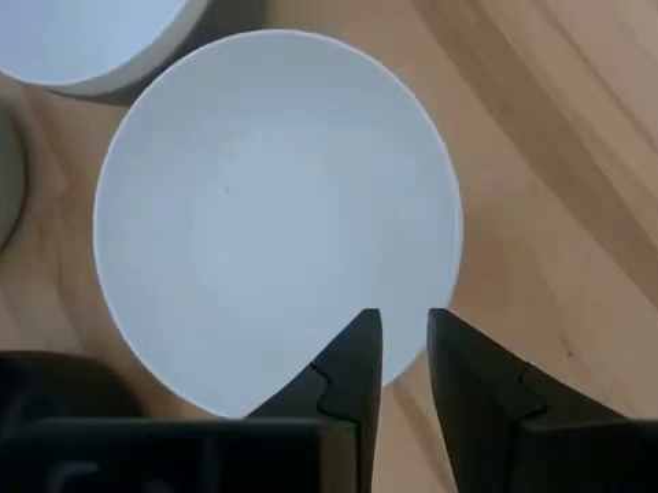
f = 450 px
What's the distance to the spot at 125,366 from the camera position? 11.8 in.
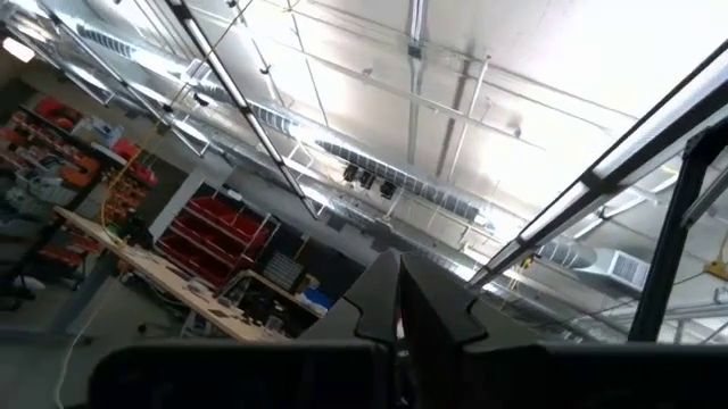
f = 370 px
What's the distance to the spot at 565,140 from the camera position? 101.7 in.
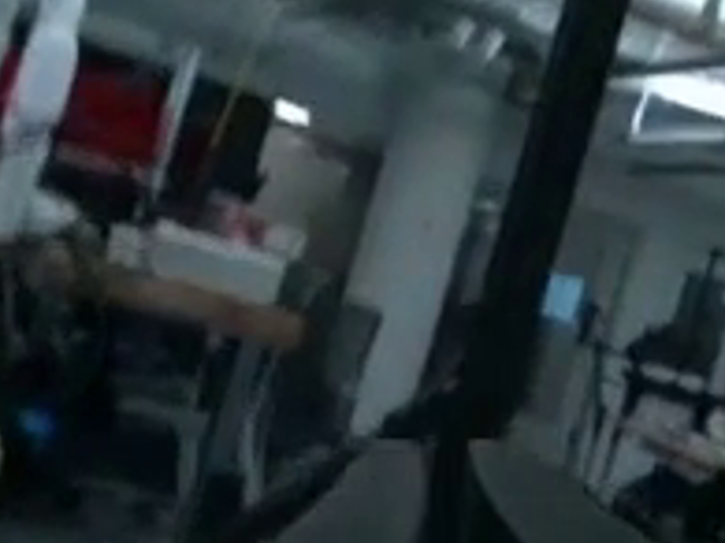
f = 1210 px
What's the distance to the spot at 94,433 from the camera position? 112.9 in.
